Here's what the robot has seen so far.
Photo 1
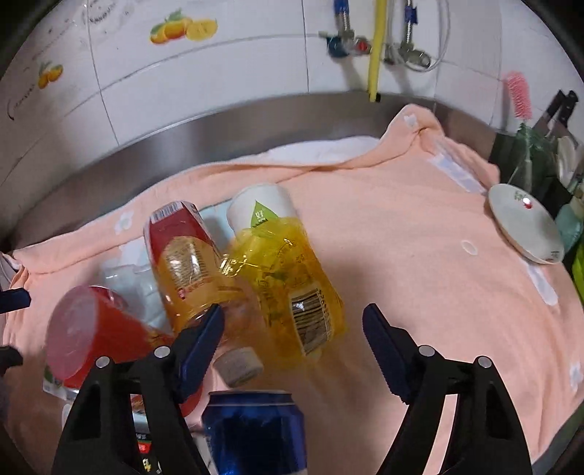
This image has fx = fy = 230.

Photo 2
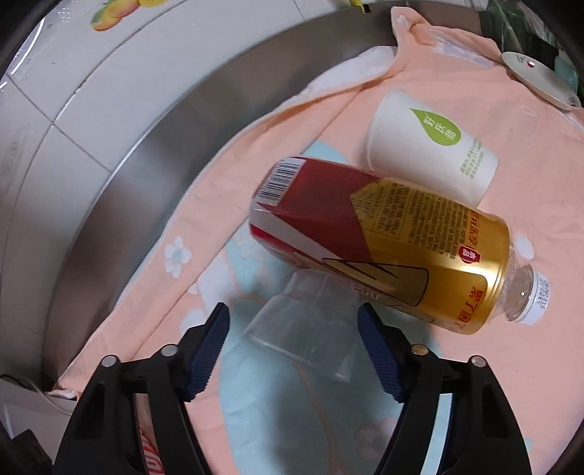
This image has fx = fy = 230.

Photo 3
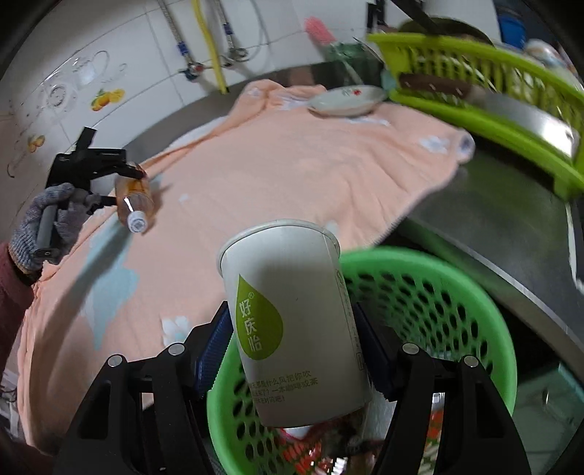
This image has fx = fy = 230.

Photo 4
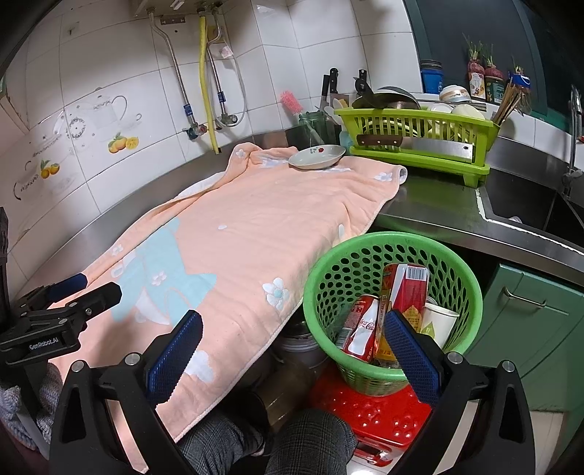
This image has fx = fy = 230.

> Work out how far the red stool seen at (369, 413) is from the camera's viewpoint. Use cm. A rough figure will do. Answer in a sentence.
The depth of the red stool seen at (369, 413) is 35 cm.
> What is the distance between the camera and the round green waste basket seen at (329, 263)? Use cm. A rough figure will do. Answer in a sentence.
From the look of it, the round green waste basket seen at (329, 263) is 37 cm from the camera.
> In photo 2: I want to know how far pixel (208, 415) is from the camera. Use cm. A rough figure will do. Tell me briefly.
The distance from the camera to pixel (208, 415) is 14 cm.
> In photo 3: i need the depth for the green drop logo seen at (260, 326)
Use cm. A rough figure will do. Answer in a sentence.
The green drop logo seen at (260, 326) appears at a camera distance of 8 cm.
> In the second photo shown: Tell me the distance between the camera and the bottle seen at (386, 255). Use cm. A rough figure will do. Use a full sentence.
The camera's distance to the bottle seen at (386, 255) comes out to 9 cm.
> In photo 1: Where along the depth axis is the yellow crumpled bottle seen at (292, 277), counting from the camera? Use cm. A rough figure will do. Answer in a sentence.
Seen from the camera, the yellow crumpled bottle seen at (292, 277) lies at a depth of 13 cm.
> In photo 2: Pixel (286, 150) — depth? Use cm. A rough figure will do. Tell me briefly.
The range from the camera to pixel (286, 150) is 22 cm.
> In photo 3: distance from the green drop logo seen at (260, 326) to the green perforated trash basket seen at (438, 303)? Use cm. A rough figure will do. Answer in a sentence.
The green perforated trash basket seen at (438, 303) lies at a distance from the green drop logo seen at (260, 326) of about 20 cm.
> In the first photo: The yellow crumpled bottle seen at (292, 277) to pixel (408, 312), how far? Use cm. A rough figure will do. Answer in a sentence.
The direct distance between the yellow crumpled bottle seen at (292, 277) and pixel (408, 312) works out to 12 cm.
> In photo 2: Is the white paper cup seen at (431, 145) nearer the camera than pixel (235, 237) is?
Yes.
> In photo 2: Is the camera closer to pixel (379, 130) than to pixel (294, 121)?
Yes.
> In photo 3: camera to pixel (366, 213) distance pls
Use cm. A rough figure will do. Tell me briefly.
Along the camera's viewing axis, pixel (366, 213) is 22 cm out.
